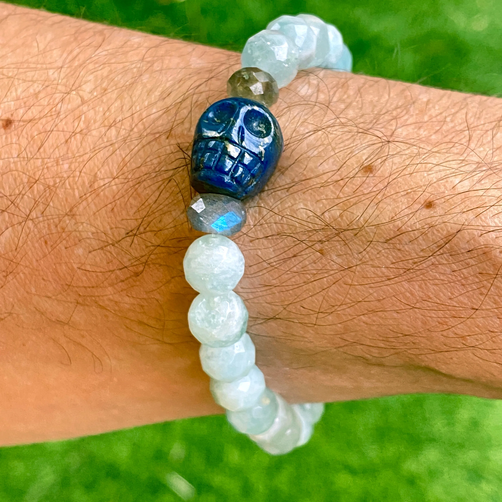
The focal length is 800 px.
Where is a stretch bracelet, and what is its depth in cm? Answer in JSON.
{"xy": [222, 216], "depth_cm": 12.4}
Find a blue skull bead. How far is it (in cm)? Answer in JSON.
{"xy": [235, 148], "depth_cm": 12.2}
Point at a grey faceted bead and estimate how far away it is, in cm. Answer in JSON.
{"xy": [216, 214], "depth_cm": 12.4}
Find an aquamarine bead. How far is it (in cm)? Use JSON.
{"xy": [280, 431], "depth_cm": 15.0}
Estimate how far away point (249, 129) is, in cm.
12.3
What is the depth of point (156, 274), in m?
0.13
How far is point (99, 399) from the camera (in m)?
0.15
